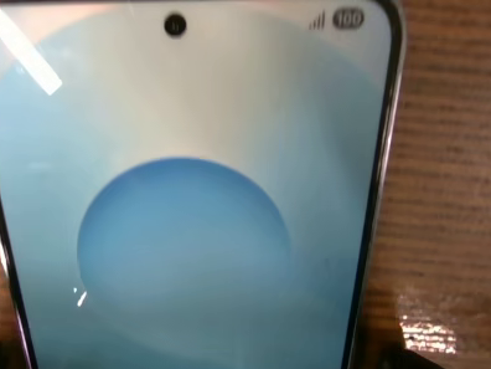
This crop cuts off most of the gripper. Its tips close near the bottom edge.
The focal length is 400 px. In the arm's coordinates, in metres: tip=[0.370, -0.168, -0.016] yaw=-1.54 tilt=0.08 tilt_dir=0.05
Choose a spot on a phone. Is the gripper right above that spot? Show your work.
Phone: at (184, 118)
Going straight down, the gripper lands at: (196, 367)
Error right in the image: about -0.002 m
Error up in the image: about 0.058 m
Image right, in the arm's axes = (cos(yaw), sin(yaw)) = (cos(-1.54), sin(-1.54)) = (0.031, -1.000)
Image up, in the arm's axes = (-sin(yaw), cos(yaw)) = (1.000, 0.031)
Move = error right * image right + error up * image up = -0.002 * (0.031, -1.000) + 0.058 * (1.000, 0.031) = (0.058, 0.004) m
New position = tip + move = (0.370, -0.168) + (0.058, 0.004) = (0.428, -0.164) m
Distance to move = sqrt(0.058^2 + 0.004^2) = 0.058 m
Lined up (within 0.02 m)? 0.058 >= 0.02, so no
